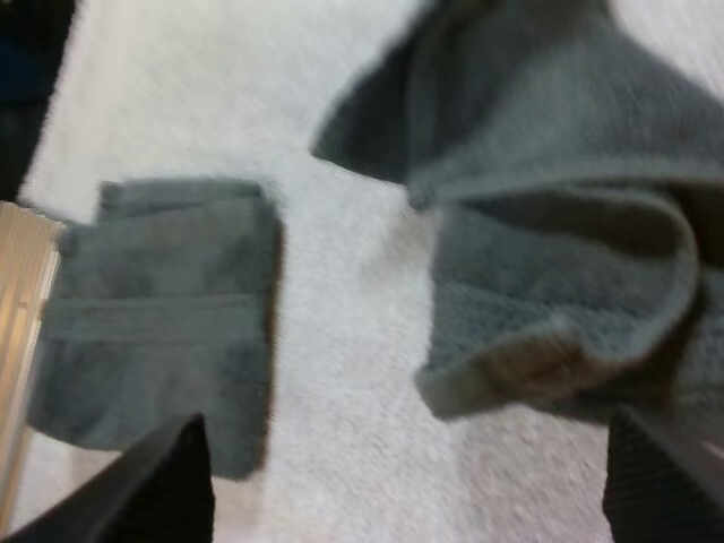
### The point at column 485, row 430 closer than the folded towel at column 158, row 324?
Yes.

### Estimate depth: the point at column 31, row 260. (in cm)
Close to 44.9 centimeters.

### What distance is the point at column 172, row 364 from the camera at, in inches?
About 13.8 inches from the camera.

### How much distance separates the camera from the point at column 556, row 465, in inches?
The camera is 10.3 inches from the point at column 556, row 465.

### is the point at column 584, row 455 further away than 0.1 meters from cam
Yes.

